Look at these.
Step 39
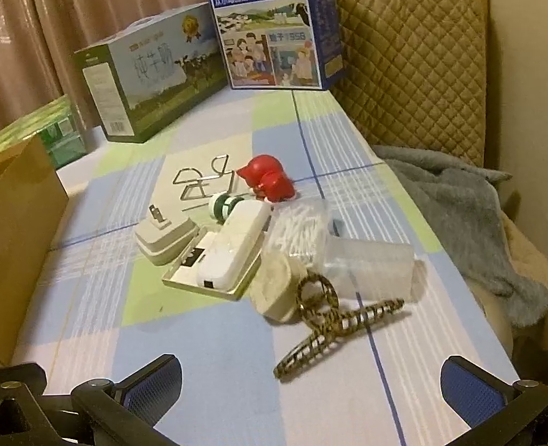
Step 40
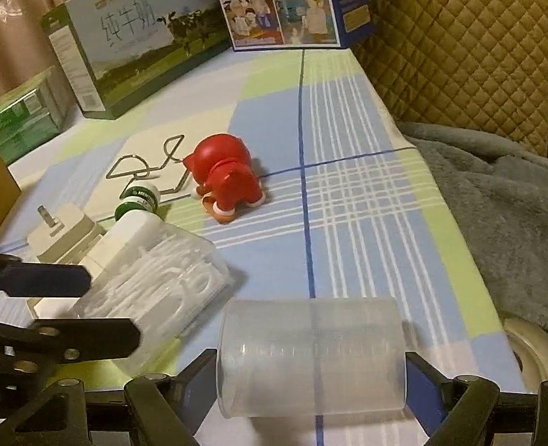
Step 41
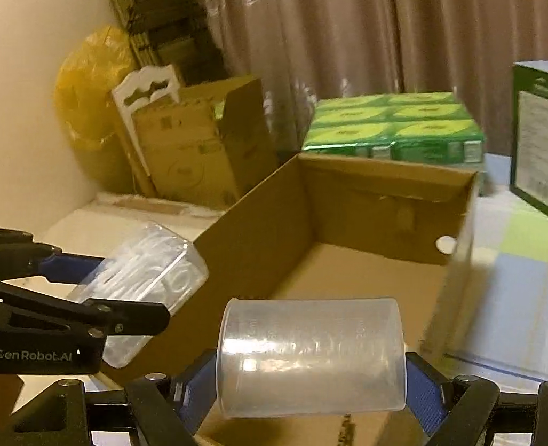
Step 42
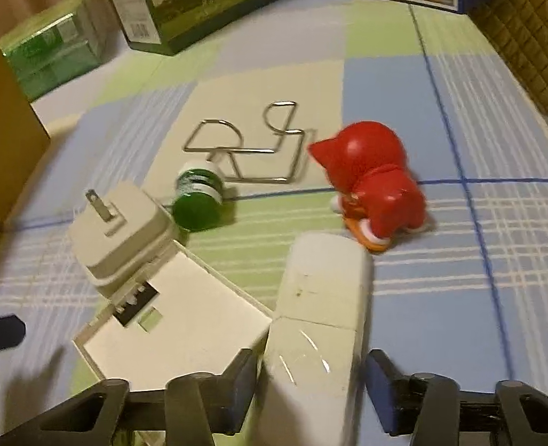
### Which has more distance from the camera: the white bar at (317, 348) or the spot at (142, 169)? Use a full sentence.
Comparing the white bar at (317, 348) and the spot at (142, 169), the more distant object is the spot at (142, 169).

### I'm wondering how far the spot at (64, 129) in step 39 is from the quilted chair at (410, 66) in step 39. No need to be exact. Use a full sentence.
A string stretched from the quilted chair at (410, 66) in step 39 to the spot at (64, 129) in step 39 would measure 0.73m.

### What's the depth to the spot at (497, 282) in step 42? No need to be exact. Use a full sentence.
The distance from the camera to the spot at (497, 282) in step 42 is 0.18m.

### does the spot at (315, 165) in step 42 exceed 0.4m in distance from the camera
No.

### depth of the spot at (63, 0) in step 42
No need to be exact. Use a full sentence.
The range from the camera to the spot at (63, 0) in step 42 is 0.57m.

